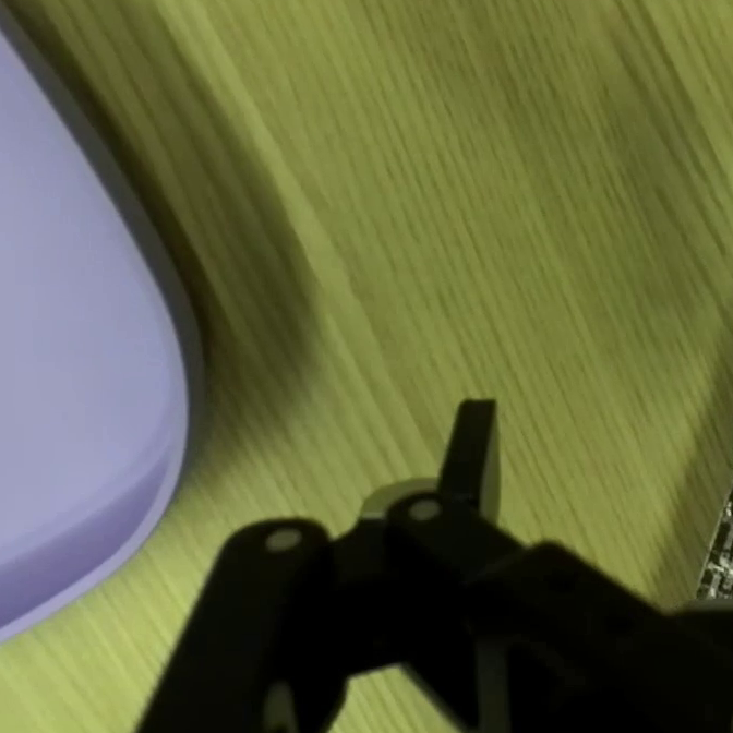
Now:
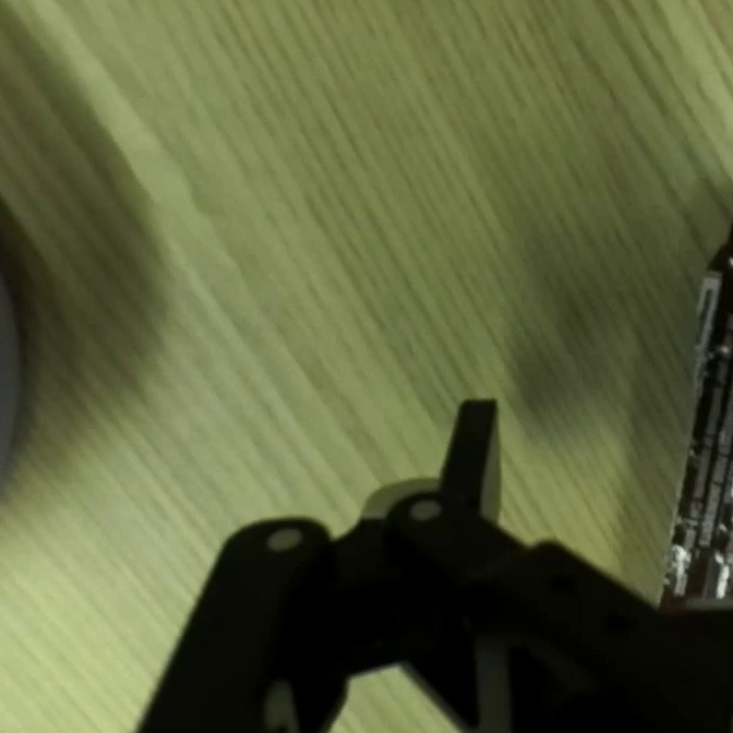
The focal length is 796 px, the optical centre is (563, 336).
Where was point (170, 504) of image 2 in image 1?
hidden
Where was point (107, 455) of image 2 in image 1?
[253, 482]
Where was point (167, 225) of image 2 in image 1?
[328, 305]
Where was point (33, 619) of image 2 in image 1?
[170, 611]
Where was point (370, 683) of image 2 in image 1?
hidden
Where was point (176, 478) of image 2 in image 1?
[304, 504]
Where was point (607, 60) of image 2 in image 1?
[681, 209]
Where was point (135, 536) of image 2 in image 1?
hidden
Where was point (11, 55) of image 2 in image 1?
[231, 171]
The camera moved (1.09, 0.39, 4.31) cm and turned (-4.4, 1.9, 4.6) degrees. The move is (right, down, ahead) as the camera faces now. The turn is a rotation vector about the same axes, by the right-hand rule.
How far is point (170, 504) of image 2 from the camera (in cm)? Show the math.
In image 1: hidden, so can't triangulate
Estimated depth ≈ 18.1 cm
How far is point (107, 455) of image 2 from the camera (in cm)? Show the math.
In image 1: (253, 482)
Lens distortion: small
With the camera's turn undone = (253, 482) rotated by (4.4, -1.9, -4.6) degrees = (237, 446)
Shift in x = 237 − 107 = 130 px
Pixels from centre = 237 − 563 = -326 px
Depth = (focal length × move right − pixels from centre × move ahead) ÷ shift = (796 × 1.09 − (-326) × 4.31) ÷ 130 = (867.64 − (-1405.06)) ÷ 130 = 2272.7 ÷ 130 = 17.5 cm
